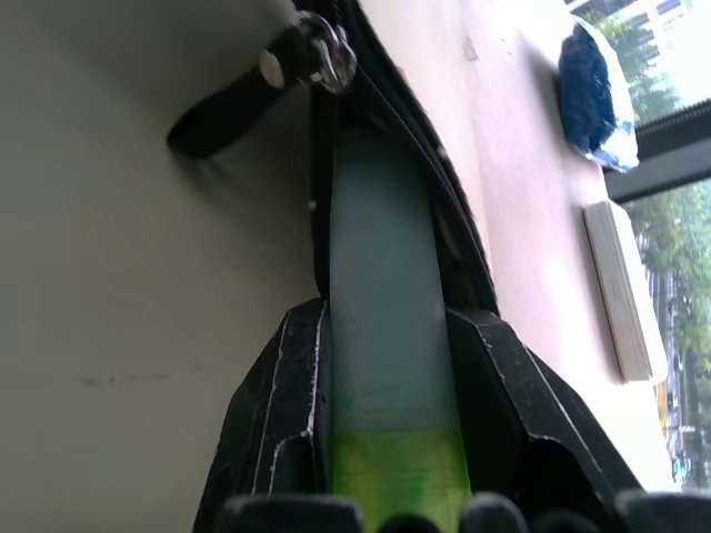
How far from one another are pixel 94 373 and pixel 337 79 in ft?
0.267

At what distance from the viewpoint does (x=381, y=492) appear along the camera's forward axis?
2.99 inches

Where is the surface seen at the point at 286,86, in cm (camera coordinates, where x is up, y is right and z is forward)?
(4.1, -1.4, 9.8)

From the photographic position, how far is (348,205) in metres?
0.101

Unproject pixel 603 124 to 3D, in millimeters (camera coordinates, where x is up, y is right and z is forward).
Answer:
(129, 232, 396)

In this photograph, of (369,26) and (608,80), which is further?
(608,80)

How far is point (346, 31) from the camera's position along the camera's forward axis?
0.095m

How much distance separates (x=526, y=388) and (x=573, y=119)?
0.431 m

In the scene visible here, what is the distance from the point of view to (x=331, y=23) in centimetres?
9.6

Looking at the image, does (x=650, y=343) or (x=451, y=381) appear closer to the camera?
(x=451, y=381)

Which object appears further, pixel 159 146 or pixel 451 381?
pixel 159 146

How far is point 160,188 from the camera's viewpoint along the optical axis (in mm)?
113

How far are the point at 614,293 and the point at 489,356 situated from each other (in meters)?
0.350

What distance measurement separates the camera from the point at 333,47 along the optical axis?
0.295 ft

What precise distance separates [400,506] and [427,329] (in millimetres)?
32

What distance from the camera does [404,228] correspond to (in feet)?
0.324

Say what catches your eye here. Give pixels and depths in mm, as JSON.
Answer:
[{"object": "highlighter", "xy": [383, 333], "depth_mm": 87}]

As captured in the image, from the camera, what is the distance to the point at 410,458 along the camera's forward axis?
7.8cm
